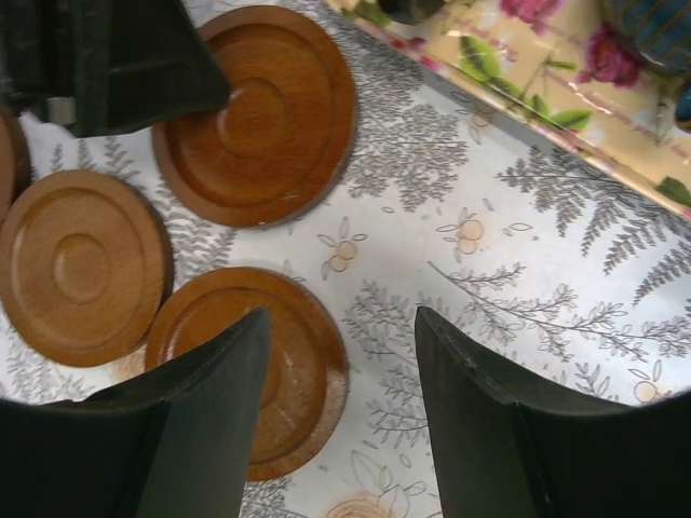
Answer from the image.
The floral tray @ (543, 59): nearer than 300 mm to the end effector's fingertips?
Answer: yes
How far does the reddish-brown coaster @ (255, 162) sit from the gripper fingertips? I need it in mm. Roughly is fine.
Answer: Something like 104 mm.
